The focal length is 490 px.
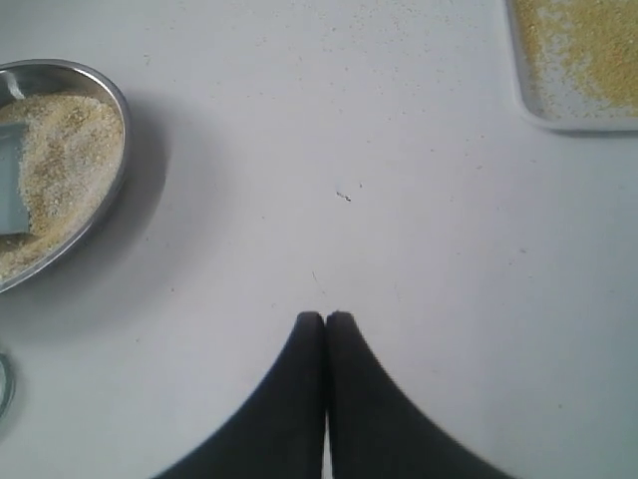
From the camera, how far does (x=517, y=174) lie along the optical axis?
0.379 meters

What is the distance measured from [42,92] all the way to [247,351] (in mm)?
324

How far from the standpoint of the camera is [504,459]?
284 millimetres

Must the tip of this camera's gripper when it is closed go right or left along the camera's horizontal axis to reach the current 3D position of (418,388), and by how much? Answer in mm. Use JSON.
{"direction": "right", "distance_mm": 61}

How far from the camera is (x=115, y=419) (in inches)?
12.65

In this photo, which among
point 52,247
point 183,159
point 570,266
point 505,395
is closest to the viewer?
point 505,395

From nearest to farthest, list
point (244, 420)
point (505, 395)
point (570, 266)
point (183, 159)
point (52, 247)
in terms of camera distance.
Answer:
point (244, 420)
point (505, 395)
point (570, 266)
point (52, 247)
point (183, 159)

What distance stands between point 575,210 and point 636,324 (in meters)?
0.087

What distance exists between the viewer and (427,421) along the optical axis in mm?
72

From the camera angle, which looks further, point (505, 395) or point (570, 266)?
point (570, 266)

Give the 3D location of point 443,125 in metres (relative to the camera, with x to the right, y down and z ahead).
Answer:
(0.105, -0.076, 0.410)

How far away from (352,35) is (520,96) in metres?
0.170

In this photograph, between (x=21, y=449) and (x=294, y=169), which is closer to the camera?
(x=21, y=449)

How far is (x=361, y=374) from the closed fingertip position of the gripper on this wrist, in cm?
3.4

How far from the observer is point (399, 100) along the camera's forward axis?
0.429 meters

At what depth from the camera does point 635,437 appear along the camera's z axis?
28.2cm

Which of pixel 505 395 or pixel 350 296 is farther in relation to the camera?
pixel 350 296

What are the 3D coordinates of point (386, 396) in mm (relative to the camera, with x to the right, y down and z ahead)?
(11, 29, 80)

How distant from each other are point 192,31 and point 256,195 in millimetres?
220

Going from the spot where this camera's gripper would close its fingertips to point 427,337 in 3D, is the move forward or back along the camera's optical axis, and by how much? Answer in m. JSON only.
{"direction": "forward", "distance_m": 0.203}

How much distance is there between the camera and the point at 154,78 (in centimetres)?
47.9

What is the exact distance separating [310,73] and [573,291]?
0.286 meters

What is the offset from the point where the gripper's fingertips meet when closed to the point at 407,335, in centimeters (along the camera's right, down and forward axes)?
(5.8, 4.7, 20.5)

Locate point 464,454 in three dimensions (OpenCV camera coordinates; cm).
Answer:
(1.9, 3.1, 6.5)

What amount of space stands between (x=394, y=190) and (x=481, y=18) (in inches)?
8.23

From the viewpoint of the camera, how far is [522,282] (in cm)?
33.5

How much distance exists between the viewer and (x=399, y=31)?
1.548 feet
